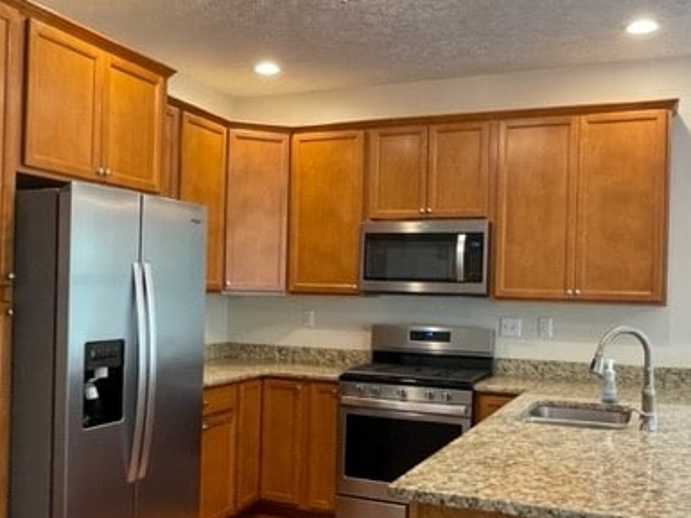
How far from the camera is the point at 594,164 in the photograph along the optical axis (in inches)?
162

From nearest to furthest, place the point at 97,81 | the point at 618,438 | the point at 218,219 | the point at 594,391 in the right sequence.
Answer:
1. the point at 618,438
2. the point at 97,81
3. the point at 594,391
4. the point at 218,219

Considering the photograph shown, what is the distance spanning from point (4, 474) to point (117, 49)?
1.77 meters

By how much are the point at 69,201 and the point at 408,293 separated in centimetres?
227

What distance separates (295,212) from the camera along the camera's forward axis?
4.73m

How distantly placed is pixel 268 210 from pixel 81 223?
6.91 feet

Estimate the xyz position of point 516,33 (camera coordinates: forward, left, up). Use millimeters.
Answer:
(3857, -835, 1114)

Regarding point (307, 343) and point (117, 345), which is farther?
point (307, 343)

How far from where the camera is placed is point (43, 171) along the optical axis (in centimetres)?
279

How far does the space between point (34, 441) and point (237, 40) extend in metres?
2.30

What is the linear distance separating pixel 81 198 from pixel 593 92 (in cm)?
302

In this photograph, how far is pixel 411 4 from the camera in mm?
3449

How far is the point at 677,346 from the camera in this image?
4202 millimetres

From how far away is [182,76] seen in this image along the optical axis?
467 cm

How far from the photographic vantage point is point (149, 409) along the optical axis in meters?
3.00

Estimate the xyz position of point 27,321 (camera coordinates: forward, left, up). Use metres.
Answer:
(2.68, 1.16, -0.23)

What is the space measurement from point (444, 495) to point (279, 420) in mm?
2736

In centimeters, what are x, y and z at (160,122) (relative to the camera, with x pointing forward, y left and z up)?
(347, 86, 63)

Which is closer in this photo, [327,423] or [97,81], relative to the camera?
[97,81]

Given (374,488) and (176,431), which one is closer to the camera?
(176,431)

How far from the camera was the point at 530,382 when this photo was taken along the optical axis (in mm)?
4266

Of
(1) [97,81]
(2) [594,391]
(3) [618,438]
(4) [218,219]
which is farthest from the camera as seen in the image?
(4) [218,219]

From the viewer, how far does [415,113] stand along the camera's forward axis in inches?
189
